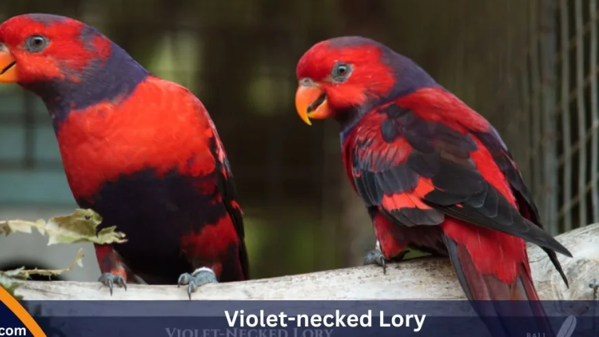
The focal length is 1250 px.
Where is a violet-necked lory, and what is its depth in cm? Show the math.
Location: (425, 167)
Endpoints: (316, 45), (541, 312)
Apparent size = √((541 − 316)² + (312 − 45)²) = 349 px
Real size ≈ 23.0 cm
Depth = focal length × real size ÷ apparent size = 1250 × 23.0 ÷ 349 = 82.4 cm
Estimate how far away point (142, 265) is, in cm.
89.5
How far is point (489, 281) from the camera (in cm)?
77.1
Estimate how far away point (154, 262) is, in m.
0.893
